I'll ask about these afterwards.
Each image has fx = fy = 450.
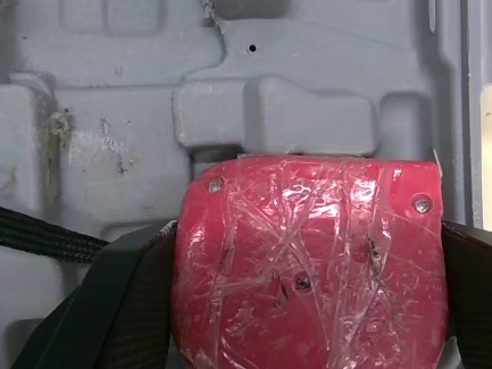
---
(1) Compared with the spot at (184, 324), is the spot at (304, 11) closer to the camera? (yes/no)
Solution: no
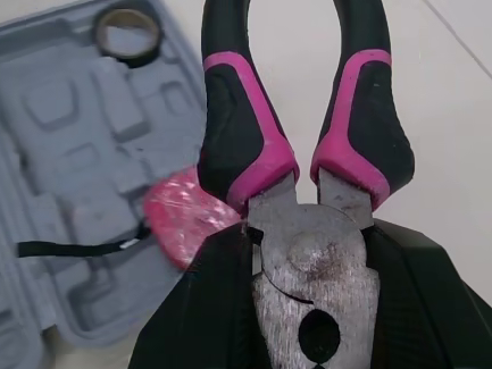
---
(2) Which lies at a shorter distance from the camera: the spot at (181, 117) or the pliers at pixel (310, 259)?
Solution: pliers at pixel (310, 259)
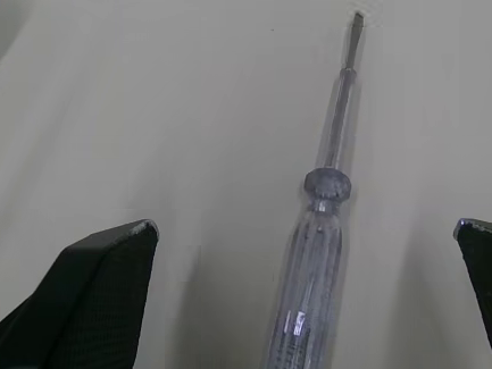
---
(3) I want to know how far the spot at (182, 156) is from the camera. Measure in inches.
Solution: 5.1
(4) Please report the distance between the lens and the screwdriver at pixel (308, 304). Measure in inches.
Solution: 4.3
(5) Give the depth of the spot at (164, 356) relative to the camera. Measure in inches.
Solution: 4.3
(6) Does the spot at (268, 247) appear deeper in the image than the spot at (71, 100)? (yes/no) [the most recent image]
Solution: no
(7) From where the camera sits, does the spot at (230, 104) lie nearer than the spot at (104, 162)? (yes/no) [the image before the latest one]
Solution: yes
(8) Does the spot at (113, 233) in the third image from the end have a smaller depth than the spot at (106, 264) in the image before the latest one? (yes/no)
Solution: yes
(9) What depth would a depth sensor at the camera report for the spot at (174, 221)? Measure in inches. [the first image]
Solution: 4.1
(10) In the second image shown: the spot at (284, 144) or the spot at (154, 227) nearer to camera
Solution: spot at (284, 144)
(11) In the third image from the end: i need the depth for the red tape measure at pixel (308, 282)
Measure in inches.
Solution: 3.4
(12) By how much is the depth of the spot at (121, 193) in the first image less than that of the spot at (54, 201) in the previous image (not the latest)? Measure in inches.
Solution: 4.8
